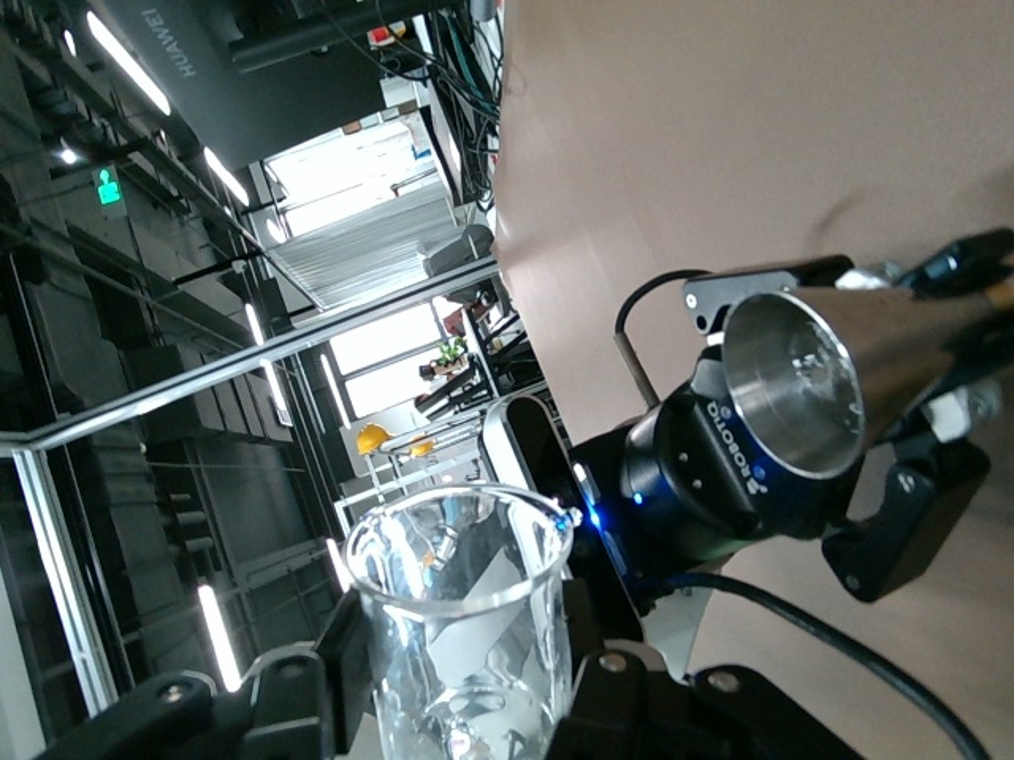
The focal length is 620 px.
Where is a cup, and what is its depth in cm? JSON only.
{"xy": [455, 569], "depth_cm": 16.8}
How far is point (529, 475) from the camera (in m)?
0.24
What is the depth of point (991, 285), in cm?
16.5
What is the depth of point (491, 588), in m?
0.17
